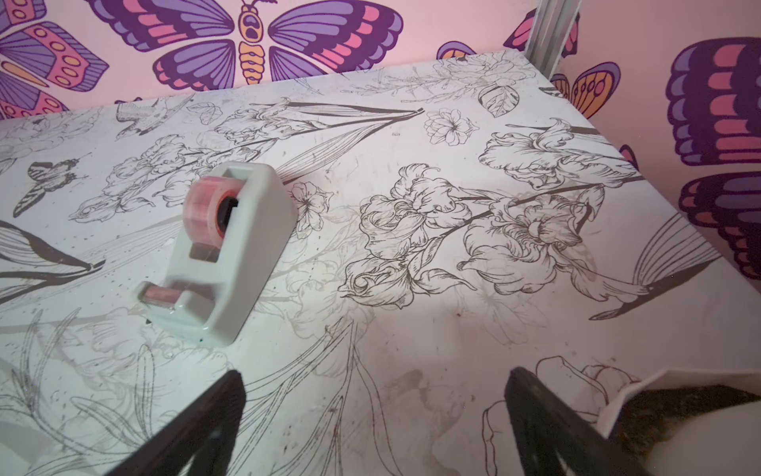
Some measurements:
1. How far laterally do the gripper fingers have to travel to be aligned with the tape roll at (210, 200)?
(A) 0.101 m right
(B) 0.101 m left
B
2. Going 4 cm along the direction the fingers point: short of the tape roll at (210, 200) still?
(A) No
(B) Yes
B
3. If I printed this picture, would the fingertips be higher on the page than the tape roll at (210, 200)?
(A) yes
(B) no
B
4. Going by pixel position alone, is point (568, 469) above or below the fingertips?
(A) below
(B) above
A
